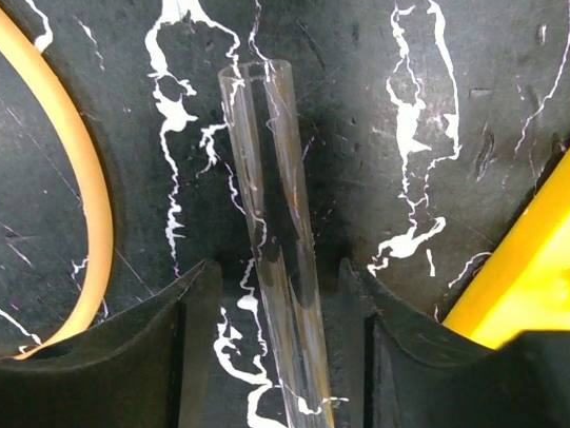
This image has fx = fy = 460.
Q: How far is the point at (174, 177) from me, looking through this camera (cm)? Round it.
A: 14 centimetres
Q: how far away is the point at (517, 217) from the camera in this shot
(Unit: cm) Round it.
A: 14 centimetres
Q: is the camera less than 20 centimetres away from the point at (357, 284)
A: yes
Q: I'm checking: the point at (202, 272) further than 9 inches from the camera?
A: no
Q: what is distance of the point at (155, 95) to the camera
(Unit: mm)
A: 124 millimetres
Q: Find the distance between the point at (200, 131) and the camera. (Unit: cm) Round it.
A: 13 centimetres
